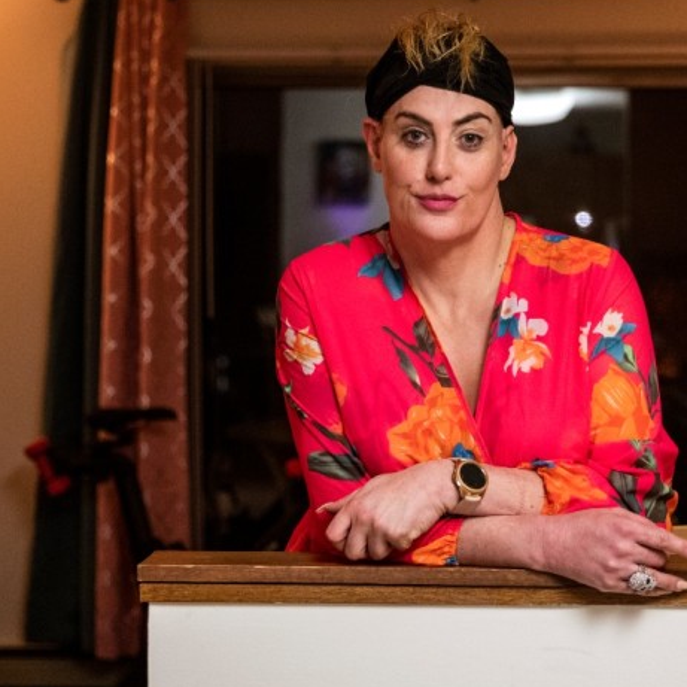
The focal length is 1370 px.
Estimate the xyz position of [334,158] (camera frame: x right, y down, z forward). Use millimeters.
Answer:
(-32, -671, 4975)

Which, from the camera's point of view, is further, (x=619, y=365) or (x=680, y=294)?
(x=680, y=294)

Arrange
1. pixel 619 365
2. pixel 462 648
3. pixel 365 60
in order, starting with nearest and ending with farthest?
pixel 462 648 → pixel 619 365 → pixel 365 60

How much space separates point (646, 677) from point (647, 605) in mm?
60

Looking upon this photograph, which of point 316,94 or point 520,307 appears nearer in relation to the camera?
point 520,307

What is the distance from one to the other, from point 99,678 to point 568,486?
3803 millimetres

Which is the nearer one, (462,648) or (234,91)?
(462,648)

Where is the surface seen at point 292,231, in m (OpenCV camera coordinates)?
(-0.18, -0.41, 4.98)

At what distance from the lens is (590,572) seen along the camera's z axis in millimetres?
1175

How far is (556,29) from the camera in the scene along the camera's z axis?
478 centimetres

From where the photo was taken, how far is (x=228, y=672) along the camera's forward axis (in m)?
1.20

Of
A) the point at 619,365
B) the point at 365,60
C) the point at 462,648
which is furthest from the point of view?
the point at 365,60

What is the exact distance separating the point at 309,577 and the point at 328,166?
12.7 feet

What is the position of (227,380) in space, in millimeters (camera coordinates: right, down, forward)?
(-425, 136, 5022)

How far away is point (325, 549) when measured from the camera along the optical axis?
144 centimetres

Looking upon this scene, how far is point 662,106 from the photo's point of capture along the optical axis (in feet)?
16.3

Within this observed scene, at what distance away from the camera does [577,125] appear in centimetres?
493

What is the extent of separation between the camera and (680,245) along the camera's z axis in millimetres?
4974

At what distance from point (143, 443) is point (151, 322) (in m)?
0.41

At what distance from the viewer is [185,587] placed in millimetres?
1201

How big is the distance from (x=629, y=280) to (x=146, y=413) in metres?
2.95

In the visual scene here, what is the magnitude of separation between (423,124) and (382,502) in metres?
0.42

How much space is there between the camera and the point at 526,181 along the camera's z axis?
490 cm
